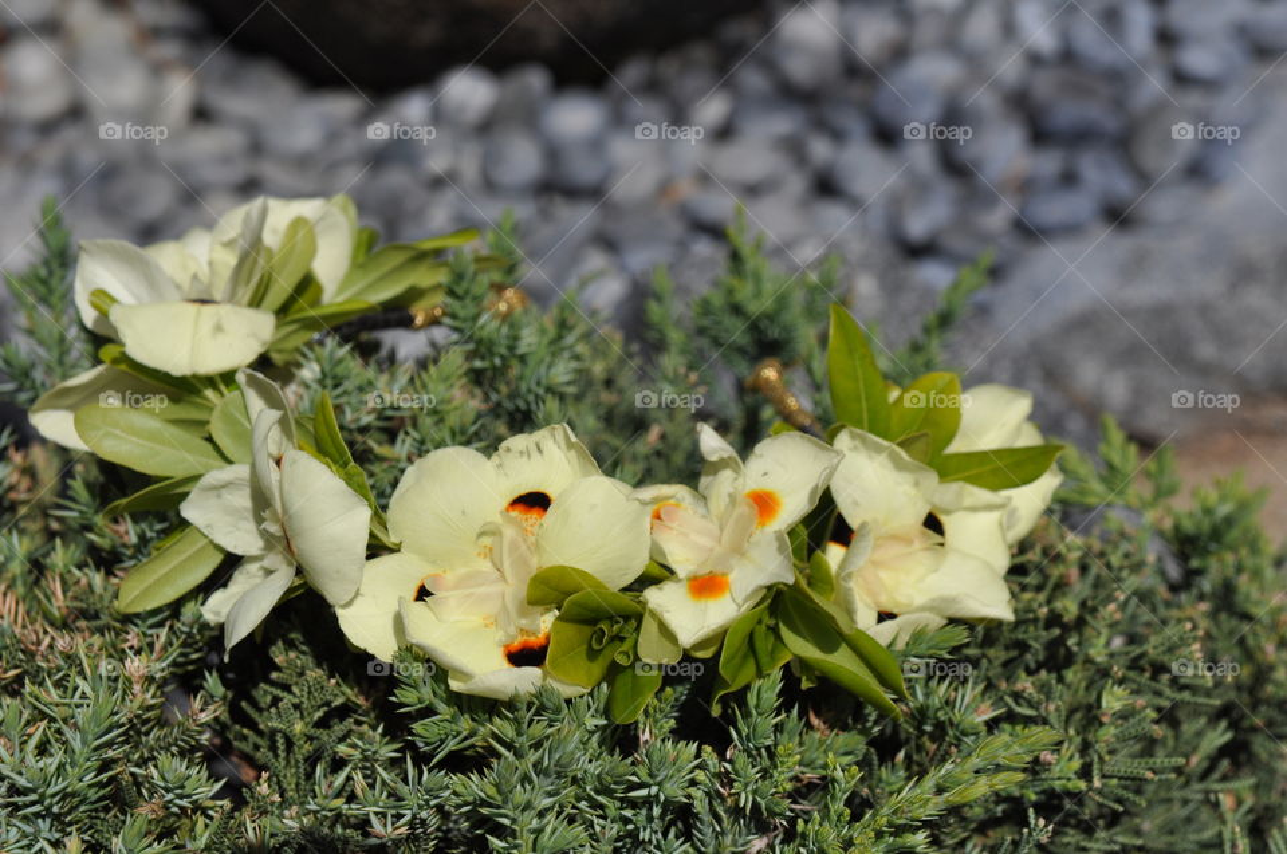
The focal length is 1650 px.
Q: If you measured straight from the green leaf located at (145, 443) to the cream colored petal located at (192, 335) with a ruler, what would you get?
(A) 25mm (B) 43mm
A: (A)
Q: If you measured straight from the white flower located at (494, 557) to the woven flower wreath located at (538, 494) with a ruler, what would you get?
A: 16mm
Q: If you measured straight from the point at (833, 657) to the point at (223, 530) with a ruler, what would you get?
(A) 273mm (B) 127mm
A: (B)
